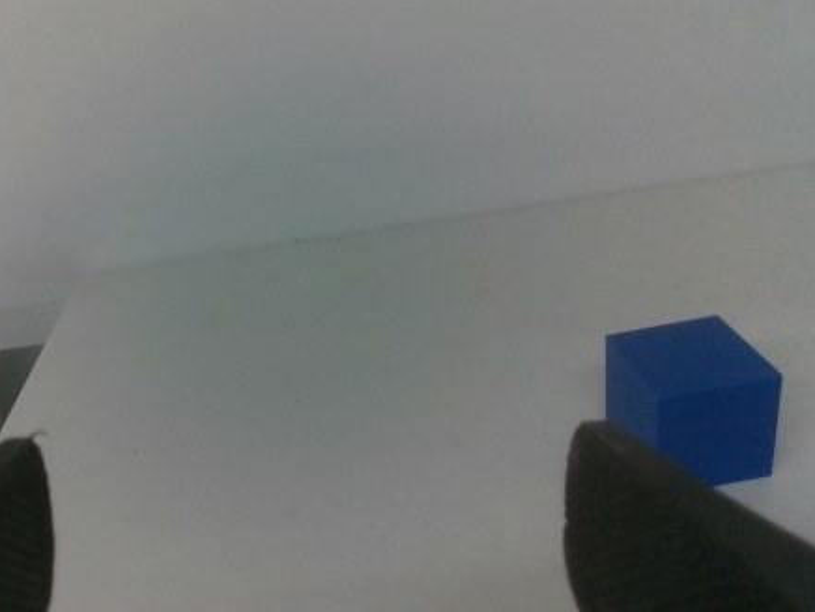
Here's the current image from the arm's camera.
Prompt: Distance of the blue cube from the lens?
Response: From the viewpoint of this photo, the blue cube is 33.6 cm away.

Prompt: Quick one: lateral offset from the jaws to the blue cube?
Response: I need to move sideways to line up with the blue cube, and the move is 15.9 cm to the right.

